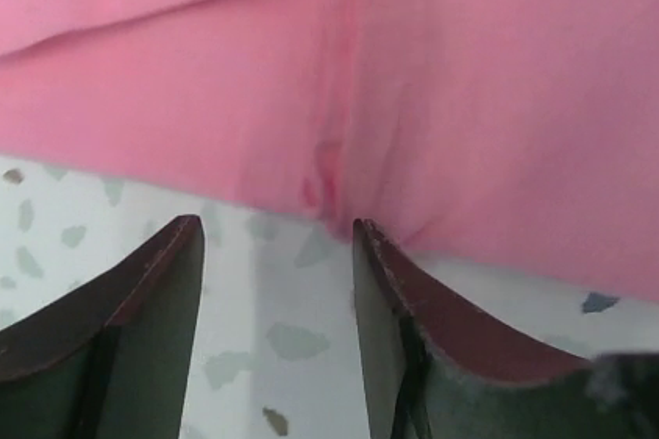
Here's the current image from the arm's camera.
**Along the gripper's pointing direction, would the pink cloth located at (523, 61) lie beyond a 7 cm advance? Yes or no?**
No.

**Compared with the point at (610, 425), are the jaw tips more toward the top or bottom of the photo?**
Top.

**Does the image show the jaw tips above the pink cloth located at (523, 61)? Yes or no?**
No.

